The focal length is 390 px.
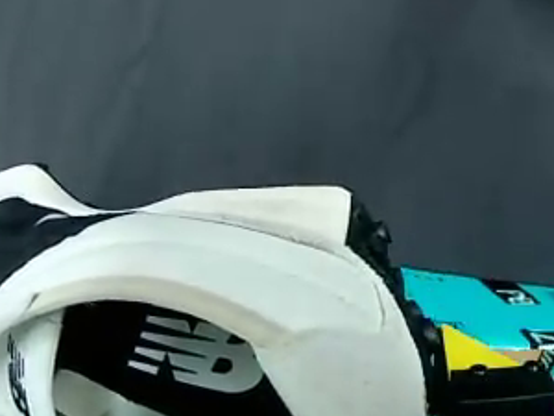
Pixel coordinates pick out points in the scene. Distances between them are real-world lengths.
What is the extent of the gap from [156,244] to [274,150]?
1.061ft

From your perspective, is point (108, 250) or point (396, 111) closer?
point (108, 250)

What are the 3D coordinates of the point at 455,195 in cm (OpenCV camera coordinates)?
(19.6, -1.4, 39.7)

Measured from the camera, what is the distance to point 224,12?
0.370 metres

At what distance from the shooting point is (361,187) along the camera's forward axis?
40.4 centimetres

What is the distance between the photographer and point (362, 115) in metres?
0.384

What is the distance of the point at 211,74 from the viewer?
1.276ft

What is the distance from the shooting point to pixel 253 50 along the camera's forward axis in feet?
1.240

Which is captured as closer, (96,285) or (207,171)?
(96,285)

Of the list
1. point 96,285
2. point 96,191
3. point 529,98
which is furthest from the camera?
point 96,191

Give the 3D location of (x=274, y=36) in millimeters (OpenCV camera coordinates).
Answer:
(-12, -172, 372)

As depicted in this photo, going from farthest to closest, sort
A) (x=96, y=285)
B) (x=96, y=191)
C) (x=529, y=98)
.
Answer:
1. (x=96, y=191)
2. (x=529, y=98)
3. (x=96, y=285)

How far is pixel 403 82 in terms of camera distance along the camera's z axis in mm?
371

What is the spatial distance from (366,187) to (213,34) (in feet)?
0.762

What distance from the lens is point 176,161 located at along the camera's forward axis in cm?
41.7

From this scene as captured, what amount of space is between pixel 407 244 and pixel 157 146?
0.982 feet

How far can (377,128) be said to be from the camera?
15.20 inches

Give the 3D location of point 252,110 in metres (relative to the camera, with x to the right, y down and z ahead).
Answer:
(-0.029, -0.099, 0.395)

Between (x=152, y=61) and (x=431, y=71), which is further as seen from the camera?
(x=152, y=61)

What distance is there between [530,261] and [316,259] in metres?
0.448

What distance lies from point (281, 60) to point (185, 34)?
11.1 centimetres

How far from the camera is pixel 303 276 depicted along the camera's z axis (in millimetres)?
83

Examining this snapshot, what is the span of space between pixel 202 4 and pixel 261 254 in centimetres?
36.7
